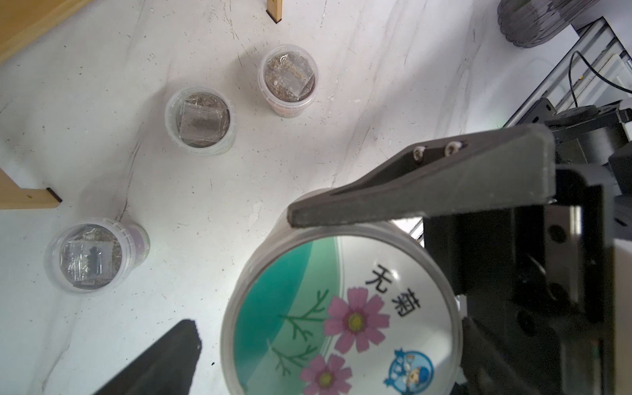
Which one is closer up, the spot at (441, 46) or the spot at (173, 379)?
the spot at (173, 379)
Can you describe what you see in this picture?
A dark gripper is at a round container decorated with pink flowers and Chinese characters, above a white marbled surface with small clear tubs and some wooden pieces at the edges.
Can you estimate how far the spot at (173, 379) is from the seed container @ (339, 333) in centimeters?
5.1 centimeters
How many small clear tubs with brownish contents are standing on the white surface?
Three tubs
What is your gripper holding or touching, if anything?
A dark gripper finger is against a round container with a pink-flower design on its top.
